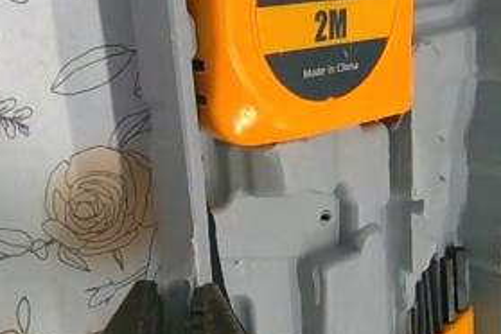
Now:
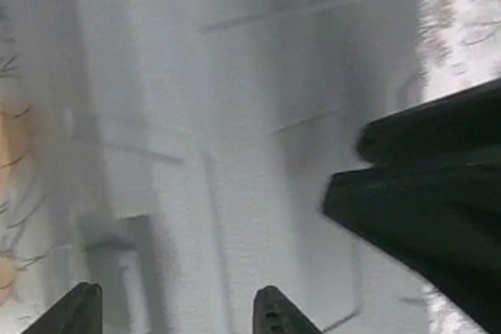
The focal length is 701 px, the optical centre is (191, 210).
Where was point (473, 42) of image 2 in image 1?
out of view
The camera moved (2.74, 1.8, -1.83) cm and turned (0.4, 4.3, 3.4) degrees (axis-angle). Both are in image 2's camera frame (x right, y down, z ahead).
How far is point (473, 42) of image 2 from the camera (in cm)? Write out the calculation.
In image 1: out of view, so can't triangulate
Depth by eye ≈ 30.7 cm
